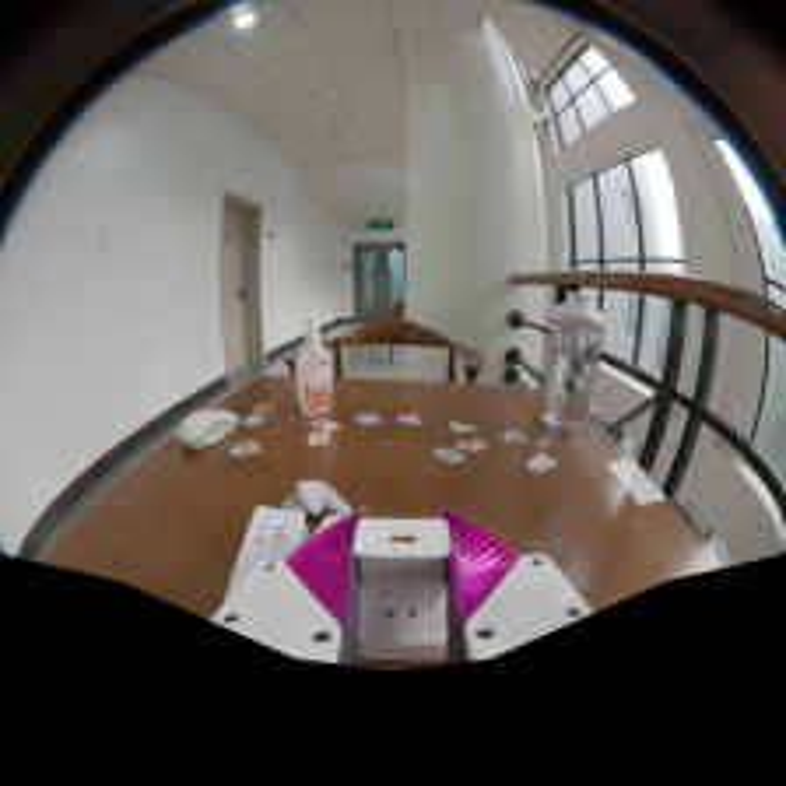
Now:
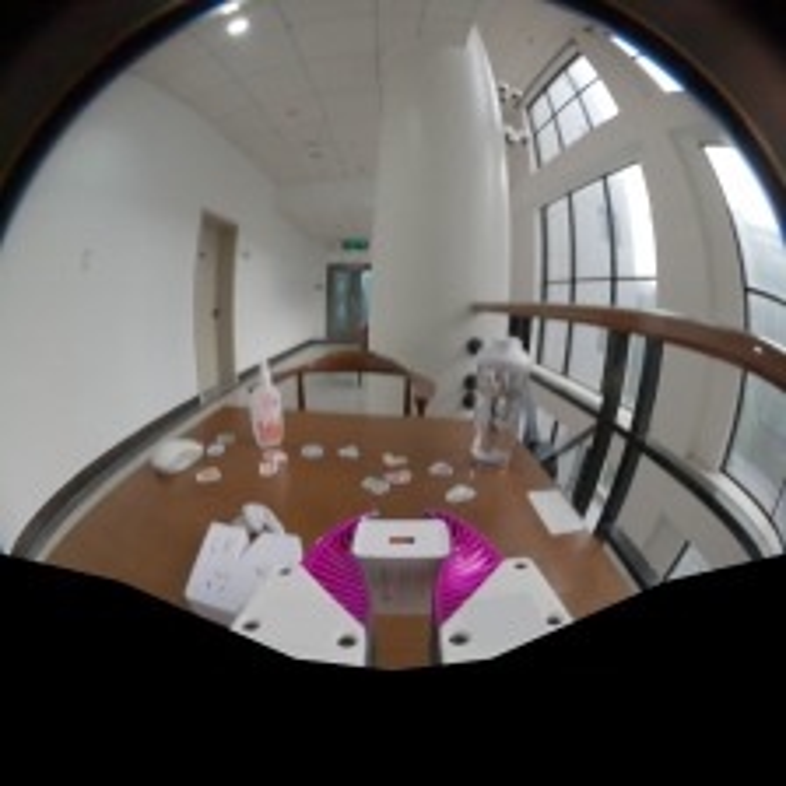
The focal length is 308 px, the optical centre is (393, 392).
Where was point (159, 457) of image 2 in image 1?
[186, 431]
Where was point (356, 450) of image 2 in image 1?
[418, 419]
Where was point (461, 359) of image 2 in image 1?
[502, 332]
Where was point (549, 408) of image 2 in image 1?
hidden
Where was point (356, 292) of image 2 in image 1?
[384, 272]
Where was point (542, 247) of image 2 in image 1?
[569, 227]
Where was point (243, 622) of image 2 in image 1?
on the gripper
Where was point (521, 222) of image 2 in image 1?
[548, 202]
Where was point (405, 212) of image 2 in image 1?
[440, 183]
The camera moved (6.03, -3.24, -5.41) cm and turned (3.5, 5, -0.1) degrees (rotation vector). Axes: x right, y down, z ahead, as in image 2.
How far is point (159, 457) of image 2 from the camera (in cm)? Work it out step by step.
Match in image 1: (186, 431)
Lens distortion: too large to triangulate
Depth by eye ≈ 37.1 cm
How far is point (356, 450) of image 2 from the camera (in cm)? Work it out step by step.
Match in image 1: (418, 419)
Lens distortion: small
With the camera's turn undone = (418, 419) rotated by (-3.5, -5, 0.1) degrees = (391, 438)
Shift in x = 391 − 356 = 35 px
Pixels from centre = 391 − 393 = -2 px
Depth = (focal length × move right − pixels from centre × move ahead) / shift = (308 × 6.03 − (-2) × (-5.41)) / 35 = (1857.24 − 10.82) / 35 = 1846.42 / 35 = 52.8 cm
